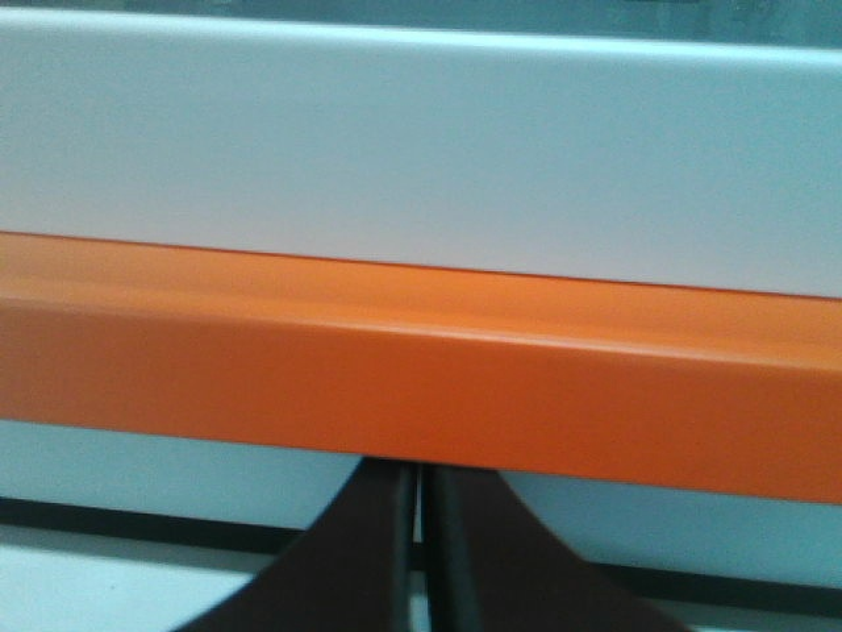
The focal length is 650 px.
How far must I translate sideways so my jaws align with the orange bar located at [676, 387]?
1.3 inches to the right.
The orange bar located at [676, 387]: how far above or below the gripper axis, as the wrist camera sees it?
1.2 inches up.
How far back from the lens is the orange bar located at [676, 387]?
Roughly 3.4 inches.
